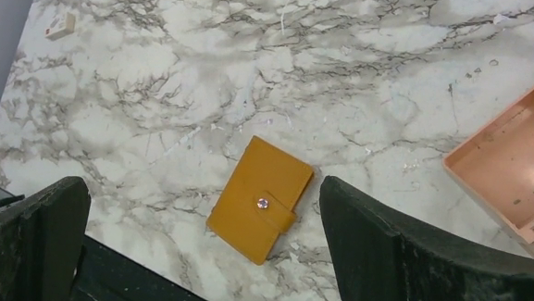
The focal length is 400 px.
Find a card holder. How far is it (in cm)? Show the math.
Pixel: (253, 215)
Edges: (235, 248), (287, 154)
Size in the image = sqrt((287 - 235)**2 + (248 - 154)**2) = 107 px
Real size ~ 10.3 cm
Depth = focal length * real size / size in the image = 400 * 10.3 / 107 = 38.5 cm
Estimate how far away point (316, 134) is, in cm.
38.2
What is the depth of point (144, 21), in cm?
55.3
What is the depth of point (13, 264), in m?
0.096
